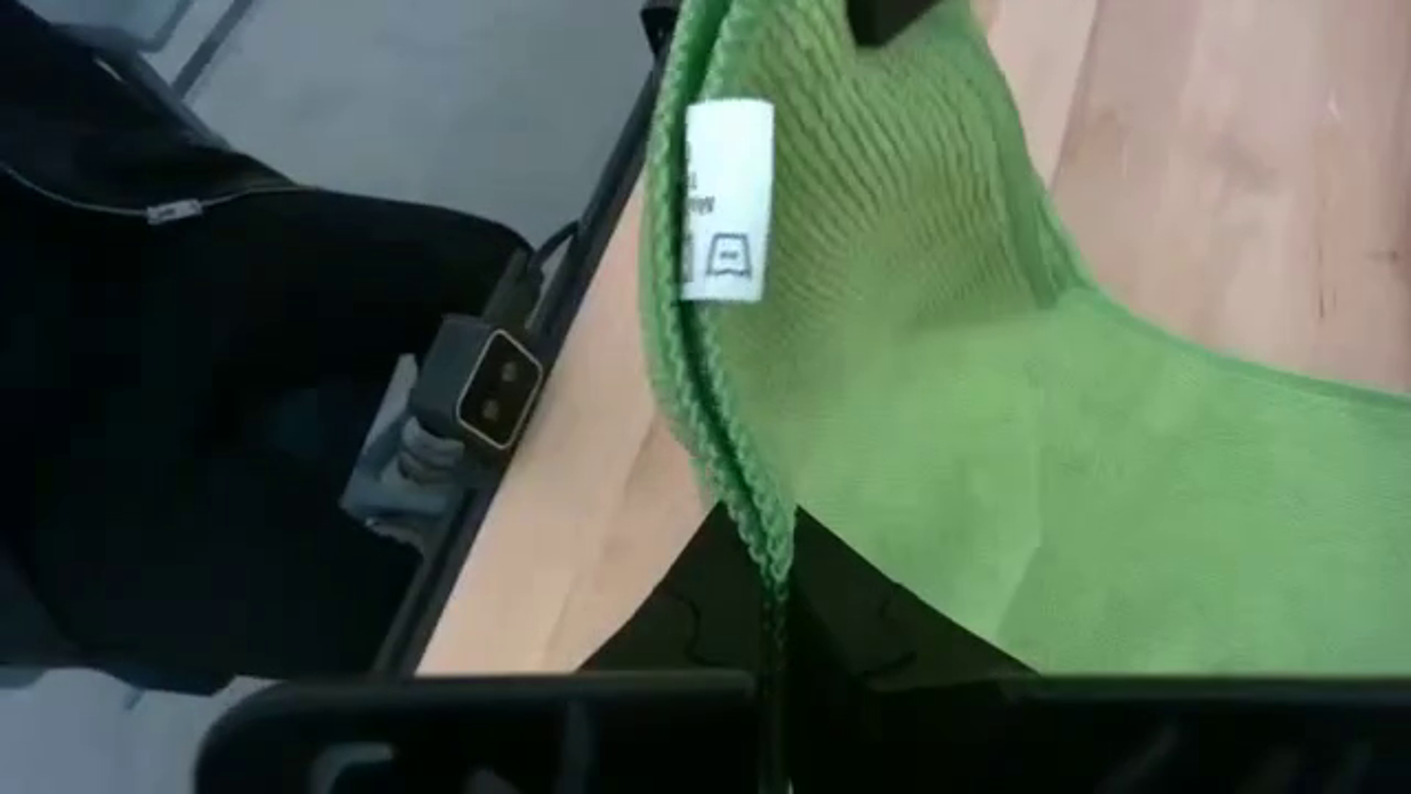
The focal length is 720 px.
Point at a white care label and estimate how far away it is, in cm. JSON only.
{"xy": [728, 122], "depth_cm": 8.8}
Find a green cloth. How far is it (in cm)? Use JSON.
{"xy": [1129, 495], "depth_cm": 26.0}
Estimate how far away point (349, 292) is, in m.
0.655
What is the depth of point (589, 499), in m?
0.315
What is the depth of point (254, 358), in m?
0.630
